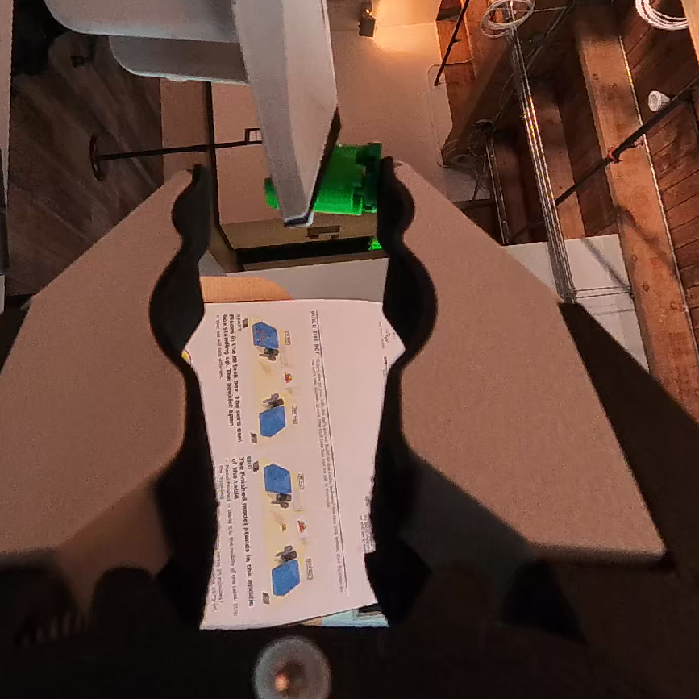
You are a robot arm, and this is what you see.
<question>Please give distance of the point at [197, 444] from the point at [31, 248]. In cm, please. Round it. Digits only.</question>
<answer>269</answer>
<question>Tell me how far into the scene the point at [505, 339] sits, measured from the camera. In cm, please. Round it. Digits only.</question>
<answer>9</answer>
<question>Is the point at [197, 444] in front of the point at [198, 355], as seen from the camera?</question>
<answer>Yes</answer>
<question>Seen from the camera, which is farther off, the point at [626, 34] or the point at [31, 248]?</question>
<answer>point at [626, 34]</answer>
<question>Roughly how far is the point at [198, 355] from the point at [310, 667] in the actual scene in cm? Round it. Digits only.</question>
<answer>57</answer>
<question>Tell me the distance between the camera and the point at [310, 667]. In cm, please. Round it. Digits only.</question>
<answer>6</answer>
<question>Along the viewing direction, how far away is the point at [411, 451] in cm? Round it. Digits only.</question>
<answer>8</answer>
